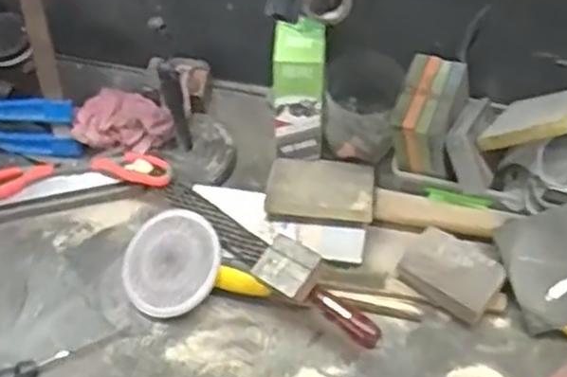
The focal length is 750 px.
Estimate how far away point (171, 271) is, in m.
0.809
